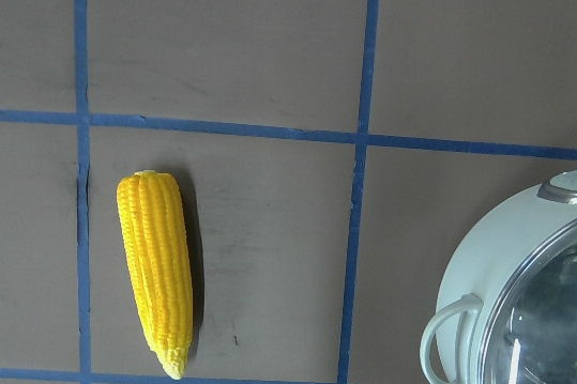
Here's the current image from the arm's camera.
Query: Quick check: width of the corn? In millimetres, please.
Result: 46 mm
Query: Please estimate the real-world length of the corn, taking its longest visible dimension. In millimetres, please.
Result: 183 mm
